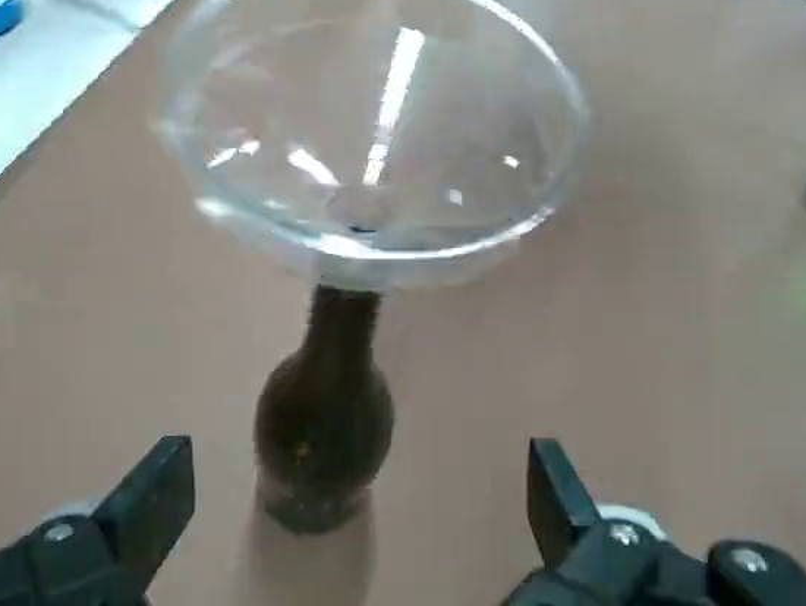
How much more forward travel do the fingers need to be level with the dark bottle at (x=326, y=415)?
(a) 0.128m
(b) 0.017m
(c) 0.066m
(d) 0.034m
a
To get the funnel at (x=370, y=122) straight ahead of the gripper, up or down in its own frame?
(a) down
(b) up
b
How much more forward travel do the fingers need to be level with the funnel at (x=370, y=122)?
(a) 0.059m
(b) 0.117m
a
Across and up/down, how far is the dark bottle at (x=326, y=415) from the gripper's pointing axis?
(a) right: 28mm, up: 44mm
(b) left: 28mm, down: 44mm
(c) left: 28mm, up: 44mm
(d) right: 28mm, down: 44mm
b
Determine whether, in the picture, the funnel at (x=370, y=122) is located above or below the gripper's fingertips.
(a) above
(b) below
a
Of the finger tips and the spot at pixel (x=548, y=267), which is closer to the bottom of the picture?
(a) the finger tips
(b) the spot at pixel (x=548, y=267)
a
